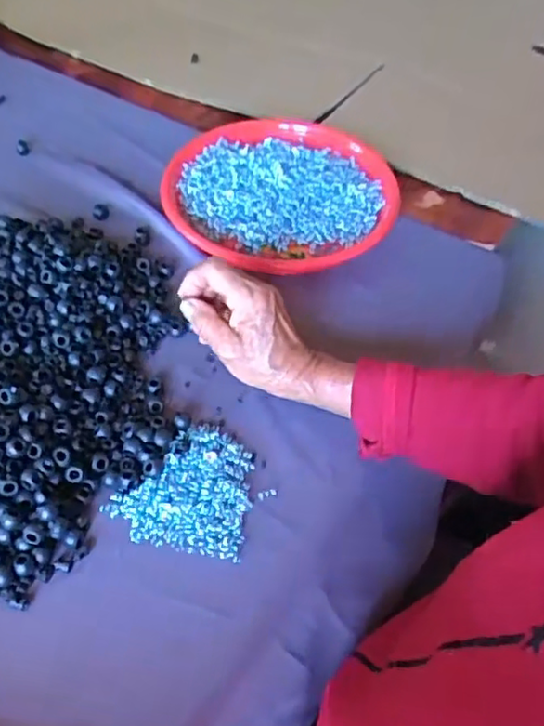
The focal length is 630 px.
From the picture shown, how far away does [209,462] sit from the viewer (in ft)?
1.59

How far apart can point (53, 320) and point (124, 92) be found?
0.43m

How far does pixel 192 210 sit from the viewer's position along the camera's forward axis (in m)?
0.68

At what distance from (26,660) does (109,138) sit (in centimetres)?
58.9

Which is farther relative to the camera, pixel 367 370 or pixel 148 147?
pixel 148 147

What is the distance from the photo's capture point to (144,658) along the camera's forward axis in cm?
39.6

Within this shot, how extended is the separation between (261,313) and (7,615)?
0.28 m

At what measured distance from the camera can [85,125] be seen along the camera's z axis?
0.77m

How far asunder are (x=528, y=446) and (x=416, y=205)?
0.37m

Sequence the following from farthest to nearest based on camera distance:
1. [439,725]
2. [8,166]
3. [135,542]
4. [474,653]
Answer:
1. [8,166]
2. [135,542]
3. [474,653]
4. [439,725]

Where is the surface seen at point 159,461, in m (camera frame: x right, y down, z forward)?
(-0.087, 0.078, 0.472)

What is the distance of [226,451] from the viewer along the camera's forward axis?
498 mm

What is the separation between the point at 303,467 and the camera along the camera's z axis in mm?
495

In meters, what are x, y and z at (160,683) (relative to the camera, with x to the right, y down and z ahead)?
(-0.075, 0.215, 0.390)

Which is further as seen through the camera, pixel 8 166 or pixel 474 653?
pixel 8 166

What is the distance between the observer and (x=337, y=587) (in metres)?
0.51

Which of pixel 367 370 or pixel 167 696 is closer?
pixel 167 696

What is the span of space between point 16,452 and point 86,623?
0.433ft

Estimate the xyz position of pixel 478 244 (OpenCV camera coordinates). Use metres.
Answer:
(0.213, -0.117, 0.700)

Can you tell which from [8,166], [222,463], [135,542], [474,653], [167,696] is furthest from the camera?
[8,166]

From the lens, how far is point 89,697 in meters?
0.37

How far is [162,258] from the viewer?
64.2cm

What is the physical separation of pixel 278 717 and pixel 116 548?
0.588ft
